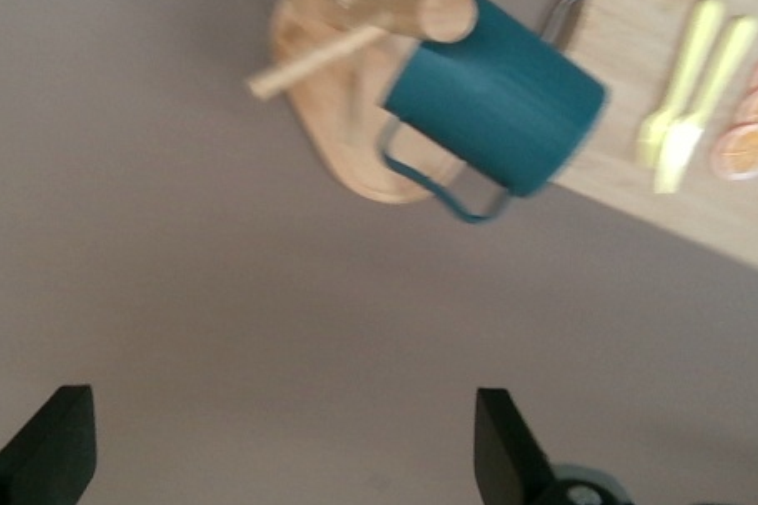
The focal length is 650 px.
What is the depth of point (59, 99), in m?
0.526
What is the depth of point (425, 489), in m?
0.687
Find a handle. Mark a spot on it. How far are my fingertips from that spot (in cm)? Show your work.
Where the fingertips would meet: pixel (284, 426), depth ≈ 16.4 cm
Handle: pixel (743, 29), depth ≈ 58.7 cm
Forward = object depth - fingertip depth = 58.7 - 16.4 = 42.3 cm
Right of the fingertips ≈ 39.4 cm
Down from the fingertips ≈ -20.3 cm
Straight-line distance = √(forward² + right² + down²) = √(42.3² + 39.4² + (-20.3)²) = 61.3 cm
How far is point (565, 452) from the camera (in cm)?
70.5
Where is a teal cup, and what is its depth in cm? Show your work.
Location: (495, 99)
Opposite edges: (408, 60), (556, 171)
Apparent size = √((556 - 408)² + (171 - 60)²) = 185 px
Actual size ≈ 9.5 cm
Depth = focal length × actual size / apparent size = 650 × 9.5 / 185 = 33.4 cm
